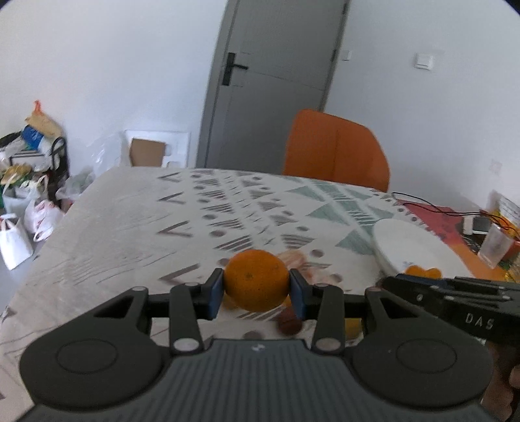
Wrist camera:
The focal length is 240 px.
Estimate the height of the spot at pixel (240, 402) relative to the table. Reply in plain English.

Relative to the table, the height of the spot at pixel (240, 402) is 12.9 centimeters.

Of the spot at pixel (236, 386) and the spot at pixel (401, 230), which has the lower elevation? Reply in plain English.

Of the spot at pixel (236, 386) and the spot at pixel (401, 230), the spot at pixel (401, 230) is lower.

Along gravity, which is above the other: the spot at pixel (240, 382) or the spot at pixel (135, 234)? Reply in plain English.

Of the spot at pixel (240, 382) and the spot at pixel (135, 234), the spot at pixel (240, 382) is higher.

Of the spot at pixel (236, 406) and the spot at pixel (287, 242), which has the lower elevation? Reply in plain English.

Of the spot at pixel (236, 406) and the spot at pixel (287, 242), the spot at pixel (287, 242) is lower.

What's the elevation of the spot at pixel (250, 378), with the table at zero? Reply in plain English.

The spot at pixel (250, 378) is 12.7 centimeters above the table.

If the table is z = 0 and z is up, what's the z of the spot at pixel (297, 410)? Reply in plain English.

Measured up from the table, the spot at pixel (297, 410) is at 13.1 centimeters.

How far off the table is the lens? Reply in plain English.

The lens's height over the table is 18.0 centimeters.

